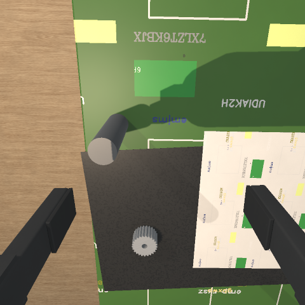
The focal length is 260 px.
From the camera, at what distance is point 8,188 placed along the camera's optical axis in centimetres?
105.9

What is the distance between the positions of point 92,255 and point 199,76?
43.38 inches

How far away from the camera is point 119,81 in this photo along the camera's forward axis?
11.19 inches

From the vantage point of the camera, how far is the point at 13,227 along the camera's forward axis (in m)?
1.130

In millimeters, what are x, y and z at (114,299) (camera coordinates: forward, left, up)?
(405, 59, -230)

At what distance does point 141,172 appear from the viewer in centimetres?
32.4

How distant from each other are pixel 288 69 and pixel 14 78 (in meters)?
0.897

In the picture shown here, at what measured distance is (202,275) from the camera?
15.15 inches

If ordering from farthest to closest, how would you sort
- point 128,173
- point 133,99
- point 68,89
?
point 68,89 → point 128,173 → point 133,99

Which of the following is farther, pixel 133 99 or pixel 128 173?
pixel 128 173

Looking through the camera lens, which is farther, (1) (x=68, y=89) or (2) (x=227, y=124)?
(1) (x=68, y=89)

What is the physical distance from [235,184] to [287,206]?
0.264 ft

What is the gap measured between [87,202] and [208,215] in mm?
820

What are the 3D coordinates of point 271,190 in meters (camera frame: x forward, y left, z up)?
(0.330, -0.155, -0.050)

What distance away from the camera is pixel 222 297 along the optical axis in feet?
1.313

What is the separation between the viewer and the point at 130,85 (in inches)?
11.24

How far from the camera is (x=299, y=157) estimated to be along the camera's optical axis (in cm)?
31.2
